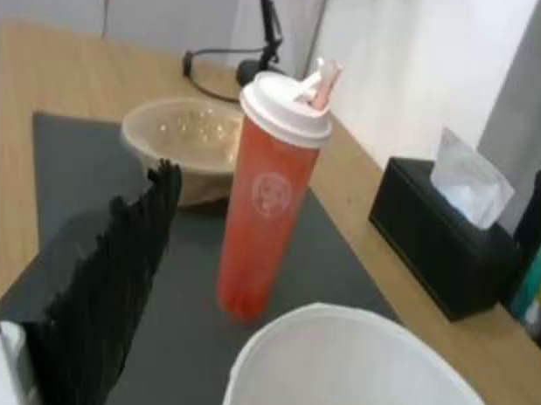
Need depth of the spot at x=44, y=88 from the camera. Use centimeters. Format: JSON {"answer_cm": 68.2}
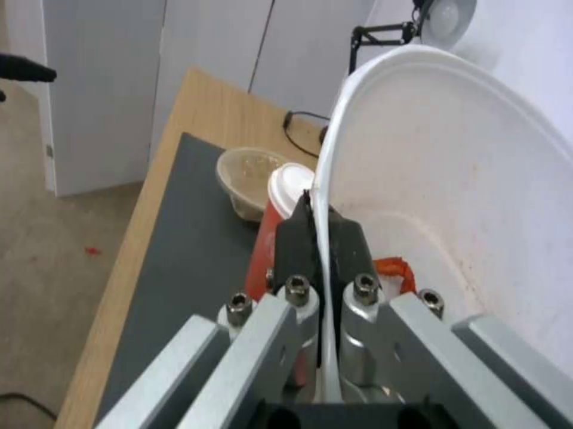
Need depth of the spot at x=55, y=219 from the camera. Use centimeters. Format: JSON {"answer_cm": 125.2}
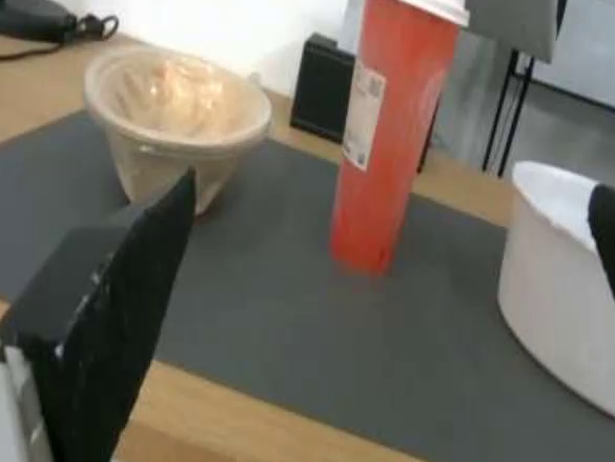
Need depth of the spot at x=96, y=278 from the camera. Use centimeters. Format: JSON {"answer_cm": 9.0}
